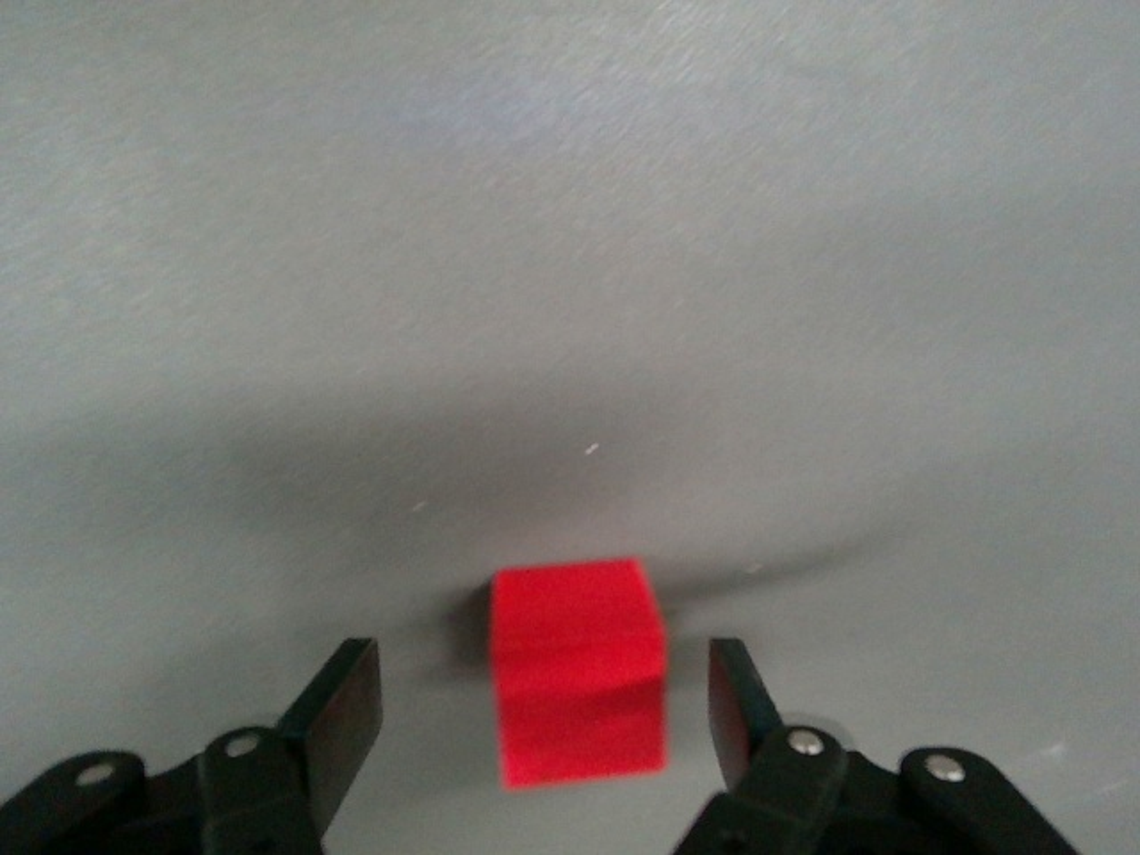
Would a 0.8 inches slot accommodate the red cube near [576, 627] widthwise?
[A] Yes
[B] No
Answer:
B
